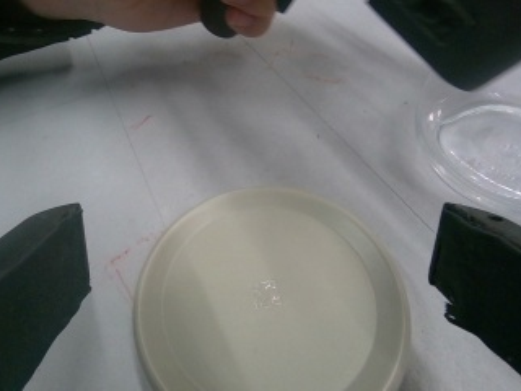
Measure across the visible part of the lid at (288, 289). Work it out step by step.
Physical size ≈ 8.5 cm
Endpoints: (137, 289), (404, 289)
Apparent size = 404 − 137 = 267 px
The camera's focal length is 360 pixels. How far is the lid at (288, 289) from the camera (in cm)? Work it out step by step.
Depth = focal length × physical size ÷ apparent size = 360 × 8.5 ÷ 267 = 11.5 cm
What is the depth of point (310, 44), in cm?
22.3
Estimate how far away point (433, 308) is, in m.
0.121
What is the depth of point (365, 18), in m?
0.236
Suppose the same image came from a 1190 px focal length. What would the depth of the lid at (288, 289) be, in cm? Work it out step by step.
Depth = focal length × physical size ÷ apparent size = 1190 × 8.5 ÷ 267 = 37.9 cm
